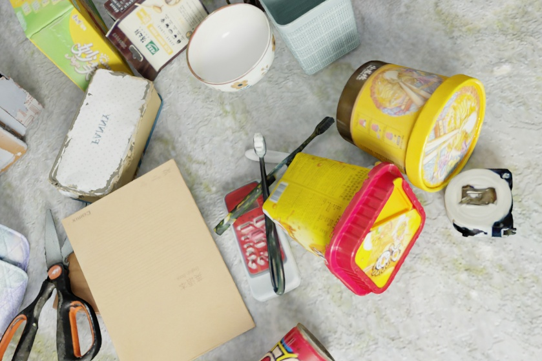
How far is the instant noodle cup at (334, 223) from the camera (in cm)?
59.1
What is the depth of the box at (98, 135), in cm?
74.6
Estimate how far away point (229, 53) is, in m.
0.709
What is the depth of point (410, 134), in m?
0.550
